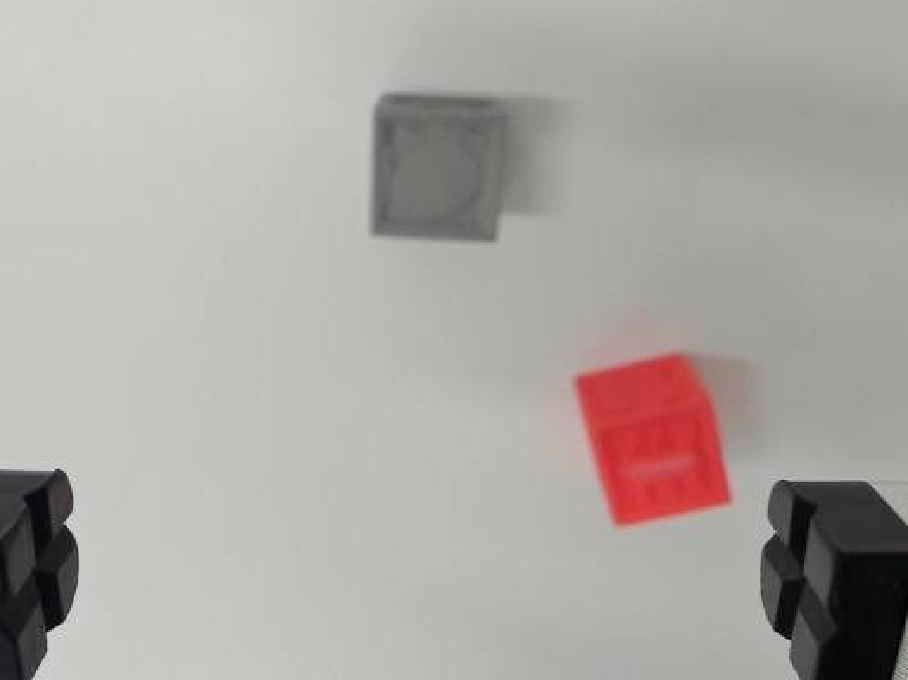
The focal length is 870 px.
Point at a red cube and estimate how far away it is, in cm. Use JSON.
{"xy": [649, 408], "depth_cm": 39.0}
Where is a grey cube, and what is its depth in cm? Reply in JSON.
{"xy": [437, 144], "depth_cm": 35.5}
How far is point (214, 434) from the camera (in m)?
0.449
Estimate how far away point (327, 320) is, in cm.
43.0
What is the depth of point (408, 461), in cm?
45.1
